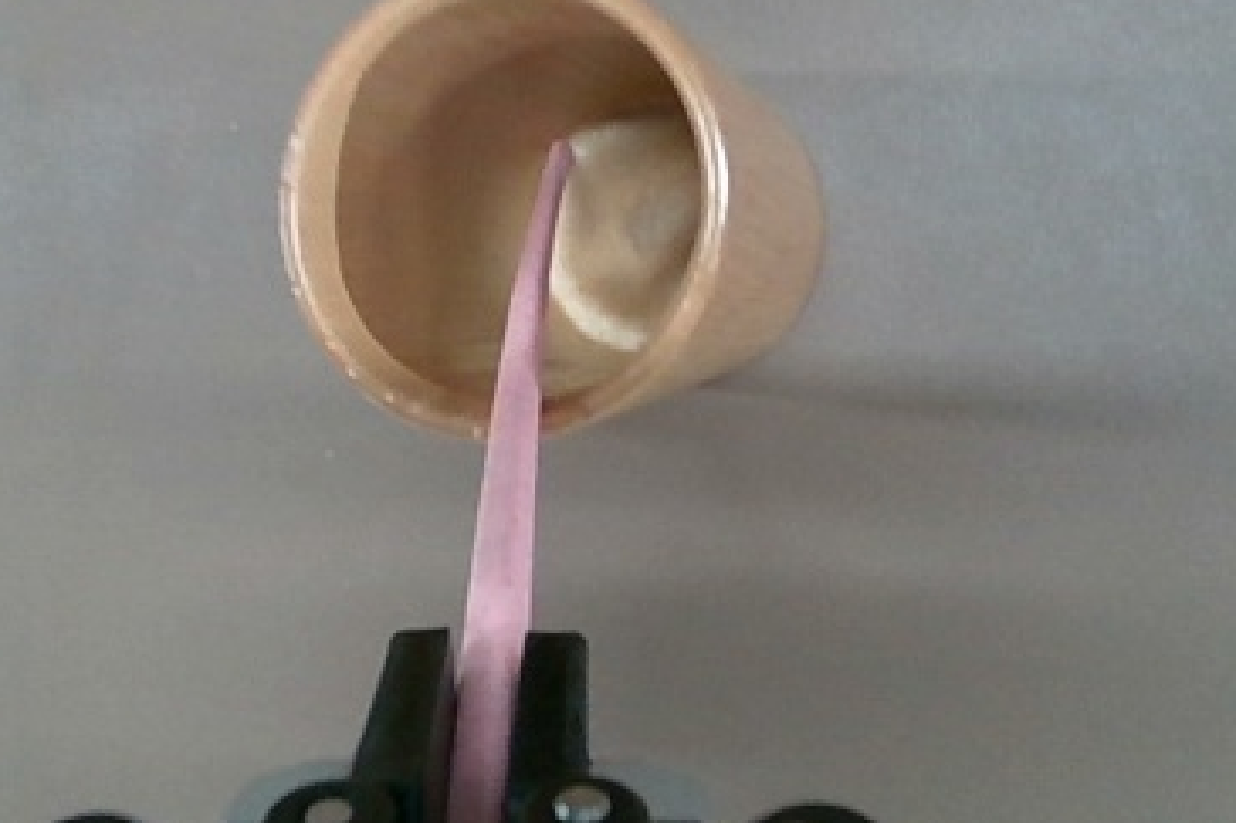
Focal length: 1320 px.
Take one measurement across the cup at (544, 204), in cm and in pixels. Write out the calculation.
Physical size ≈ 8.1 cm
Endpoints: (377, 402), (686, 38)
Size in pixels = √((686 - 377)² + (402 - 38)²) = 477 px
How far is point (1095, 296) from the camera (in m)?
0.316
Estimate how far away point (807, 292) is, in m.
0.326
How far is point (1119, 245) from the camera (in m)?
0.315
